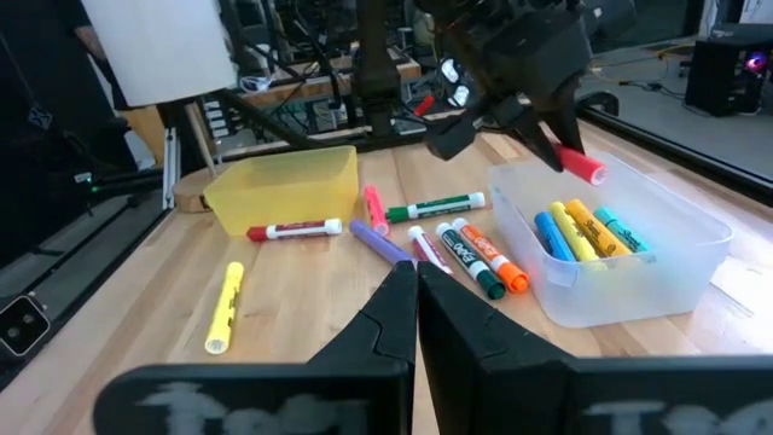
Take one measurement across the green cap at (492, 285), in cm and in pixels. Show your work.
Real span ~ 2.7 cm
Edges: (482, 270), (500, 297)
Span in pixels = sqrt((500 - 482)**2 + (297 - 270)**2) = 32 px
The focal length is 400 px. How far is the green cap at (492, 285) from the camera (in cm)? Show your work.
Depth = focal length * real span / span in pixels = 400 * 2.7 / 32 = 33.8 cm
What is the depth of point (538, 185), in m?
0.425
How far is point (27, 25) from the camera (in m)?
2.518
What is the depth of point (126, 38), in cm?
51.6
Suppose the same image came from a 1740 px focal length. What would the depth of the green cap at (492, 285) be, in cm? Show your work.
Depth = focal length * real span / span in pixels = 1740 * 2.7 / 32 = 146.8 cm
